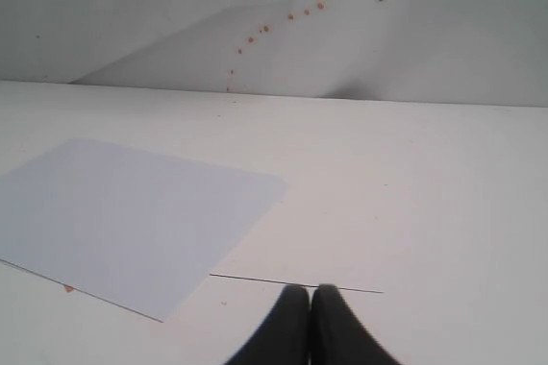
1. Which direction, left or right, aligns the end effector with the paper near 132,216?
Relative to the end effector, the paper near 132,216 falls on the left.
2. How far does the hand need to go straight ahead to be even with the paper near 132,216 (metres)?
Along the tool axis, the paper near 132,216 sits beyond the tool tip by 0.326 m.
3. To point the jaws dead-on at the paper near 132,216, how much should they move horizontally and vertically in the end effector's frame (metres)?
The in-plane displacement from the gripper axis to the paper near 132,216 amounts to 0.161 m left and 0.091 m down.
